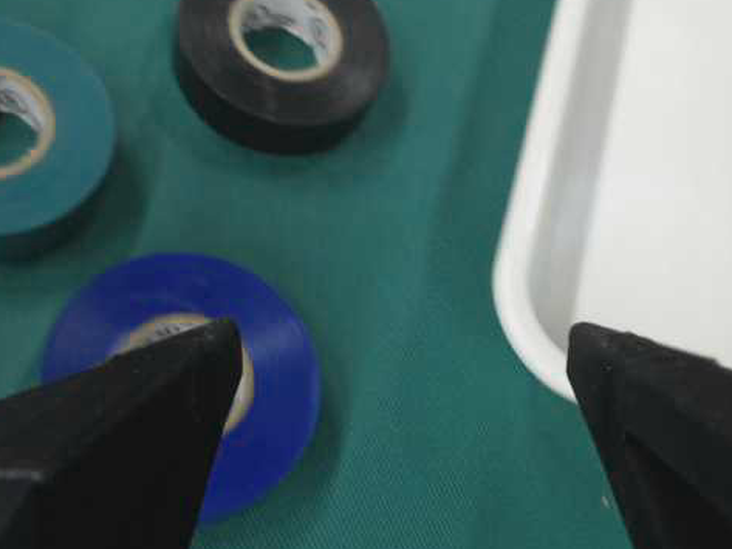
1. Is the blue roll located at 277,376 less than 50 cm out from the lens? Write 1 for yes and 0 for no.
1
